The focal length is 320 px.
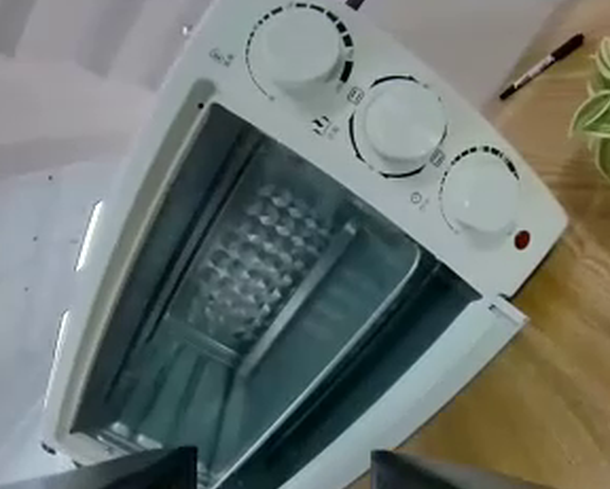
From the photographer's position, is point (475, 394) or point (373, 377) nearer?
point (475, 394)

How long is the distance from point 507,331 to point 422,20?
1.454 feet

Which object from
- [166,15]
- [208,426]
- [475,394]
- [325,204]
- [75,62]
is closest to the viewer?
[475,394]

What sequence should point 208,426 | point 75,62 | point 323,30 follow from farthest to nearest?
point 75,62 > point 208,426 > point 323,30

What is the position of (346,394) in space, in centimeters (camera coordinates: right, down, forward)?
(3.9, 13.5, 26.8)

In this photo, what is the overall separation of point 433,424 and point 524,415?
2.82 inches

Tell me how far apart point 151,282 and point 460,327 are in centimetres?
23.8

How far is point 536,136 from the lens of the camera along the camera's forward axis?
301 mm

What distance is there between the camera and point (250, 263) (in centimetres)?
44.1

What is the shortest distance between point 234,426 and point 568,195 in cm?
41.6

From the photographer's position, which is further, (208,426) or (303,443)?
(208,426)

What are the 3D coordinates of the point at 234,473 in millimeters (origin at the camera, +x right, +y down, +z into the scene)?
(-73, 237, 275)

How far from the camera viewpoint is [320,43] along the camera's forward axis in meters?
0.147

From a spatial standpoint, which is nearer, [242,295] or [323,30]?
[323,30]

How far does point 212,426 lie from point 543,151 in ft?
1.550

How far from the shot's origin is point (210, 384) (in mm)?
400

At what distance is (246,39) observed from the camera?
0.150 metres

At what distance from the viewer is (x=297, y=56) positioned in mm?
149

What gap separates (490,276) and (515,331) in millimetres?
39

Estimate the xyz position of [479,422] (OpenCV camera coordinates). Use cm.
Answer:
(11.8, 11.3, 17.7)

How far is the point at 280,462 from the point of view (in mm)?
283

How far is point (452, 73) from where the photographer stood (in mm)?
429

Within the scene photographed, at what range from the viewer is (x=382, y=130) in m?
0.162
